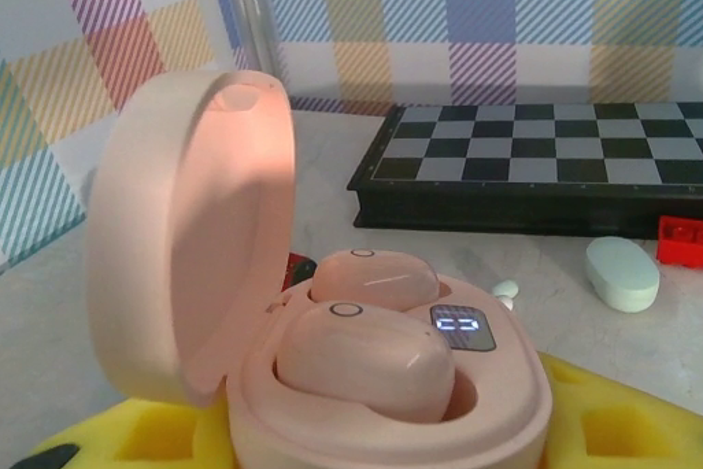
**Question:** If the display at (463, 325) were knocked straight sideways toward the farther of the photo's left and right edges, which edge would it head for, right or left?
**Answer:** Left.

**Question:** Would the display survive a crop that discards the right half of the image?
**Answer:** No.

